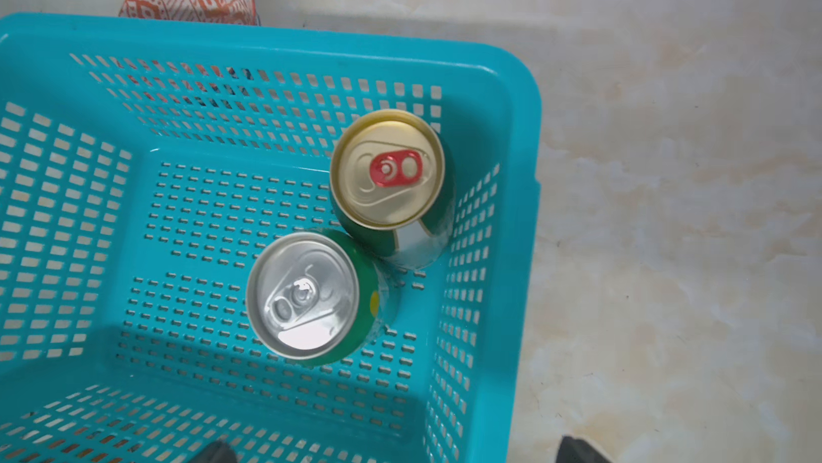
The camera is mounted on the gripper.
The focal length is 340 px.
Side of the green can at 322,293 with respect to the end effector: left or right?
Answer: left
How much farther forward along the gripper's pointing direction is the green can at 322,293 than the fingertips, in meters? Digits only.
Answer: 0.067
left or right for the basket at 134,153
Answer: left
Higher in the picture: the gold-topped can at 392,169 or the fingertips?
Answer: the gold-topped can at 392,169
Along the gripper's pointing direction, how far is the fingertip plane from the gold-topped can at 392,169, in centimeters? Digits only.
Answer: 9.3
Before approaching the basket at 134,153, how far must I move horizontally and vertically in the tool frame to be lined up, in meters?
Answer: left by 0.230; up by 0.028
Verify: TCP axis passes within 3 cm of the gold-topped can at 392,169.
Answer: nope
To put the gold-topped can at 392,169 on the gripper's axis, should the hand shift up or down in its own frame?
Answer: up
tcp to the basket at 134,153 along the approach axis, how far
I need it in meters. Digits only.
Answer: 0.232
